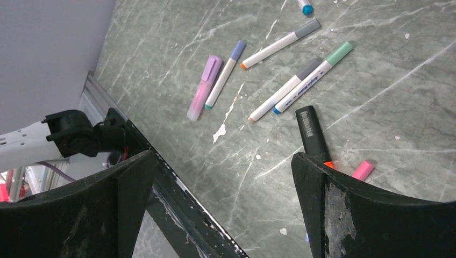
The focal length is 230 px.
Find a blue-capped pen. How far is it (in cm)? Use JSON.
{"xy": [240, 48], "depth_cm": 36.4}
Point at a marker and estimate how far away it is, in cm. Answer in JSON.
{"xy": [306, 29], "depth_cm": 30.1}
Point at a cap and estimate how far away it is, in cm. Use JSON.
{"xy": [334, 57], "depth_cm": 27.7}
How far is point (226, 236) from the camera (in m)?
0.37
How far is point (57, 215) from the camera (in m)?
0.07
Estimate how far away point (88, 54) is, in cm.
67.3
